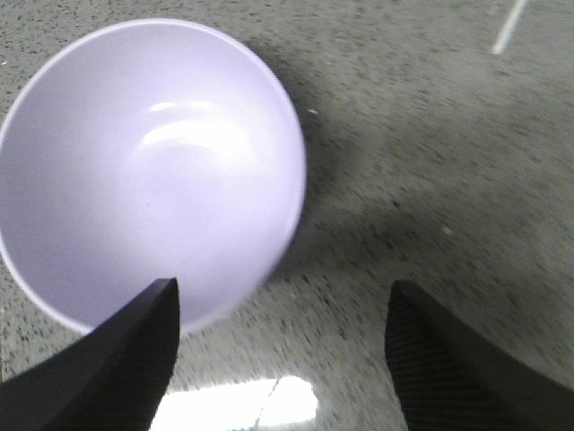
What's the spatial distance between the spot at pixel [244, 223] and the spot at pixel [175, 343] (centimeters)? Round it. Just the number.
=> 11
the depth at the spot at pixel [446, 105] (centimeters)? Round it. Just the number.
=> 24
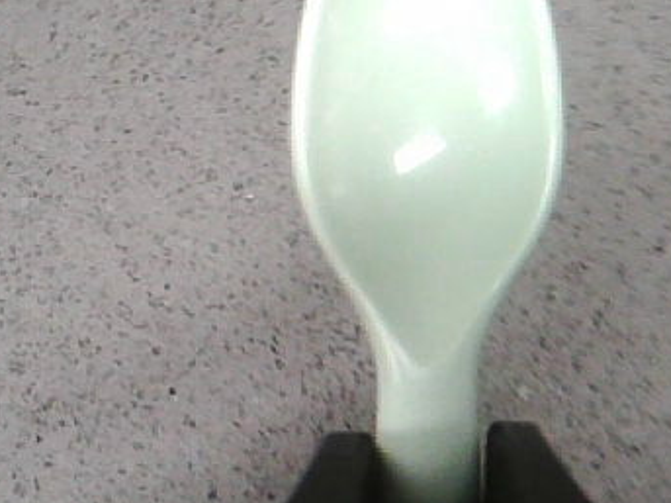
What's the spatial distance between the spot at pixel [65, 18] and the spot at pixel [398, 464] (centimeters)? Round it. Just the number.
=> 27
the depth at the spot at pixel [668, 4] (centimeters)? Round it. Just the number.
=> 31
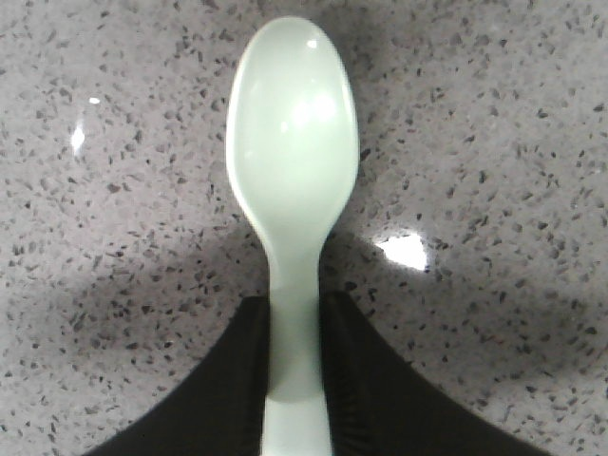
What's the spatial distance between the spot at pixel [465, 425] and the spot at pixel [23, 123] (centimeters)? Round it. Just the number.
=> 13
the depth at the spot at pixel [465, 425] (centimeters)? Round it. Just the number.
=> 7
